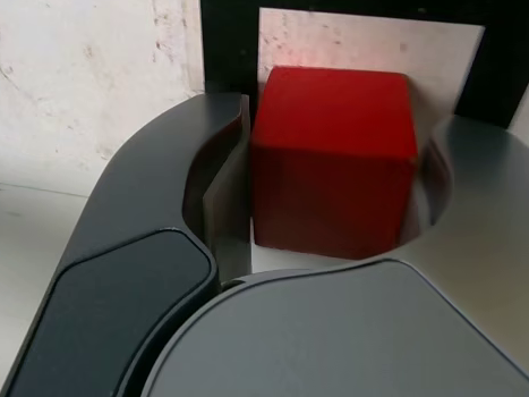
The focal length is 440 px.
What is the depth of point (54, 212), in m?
0.209
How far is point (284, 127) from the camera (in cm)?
11.5
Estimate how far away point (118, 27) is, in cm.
14.0
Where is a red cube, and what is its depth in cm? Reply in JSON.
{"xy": [333, 138], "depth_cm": 11.0}
